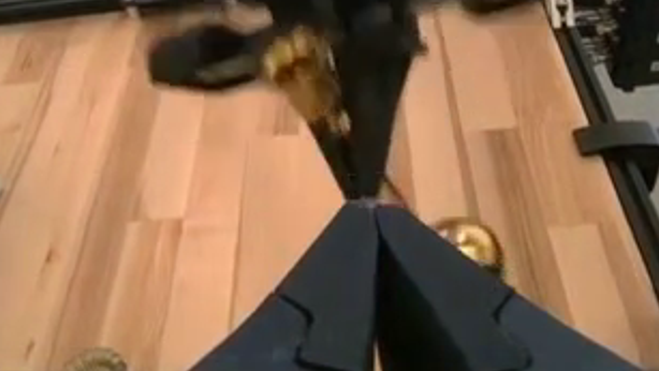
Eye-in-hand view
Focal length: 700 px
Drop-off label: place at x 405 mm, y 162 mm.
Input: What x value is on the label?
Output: The label gives an x value of 405 mm.
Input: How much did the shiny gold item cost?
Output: I can't tell its price from the photo.
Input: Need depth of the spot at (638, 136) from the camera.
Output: The depth is 53.8 cm.
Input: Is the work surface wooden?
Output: Yes, the surface is made of wood planks.
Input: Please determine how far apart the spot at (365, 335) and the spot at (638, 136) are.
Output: About 52.7 cm apart.
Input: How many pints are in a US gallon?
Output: There are 8 US pints in a US gallon.
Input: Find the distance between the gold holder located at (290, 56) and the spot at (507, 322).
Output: I'd say 27.1 cm.
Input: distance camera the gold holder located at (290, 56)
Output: Around 32.7 cm.
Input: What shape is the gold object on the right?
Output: It looks round.
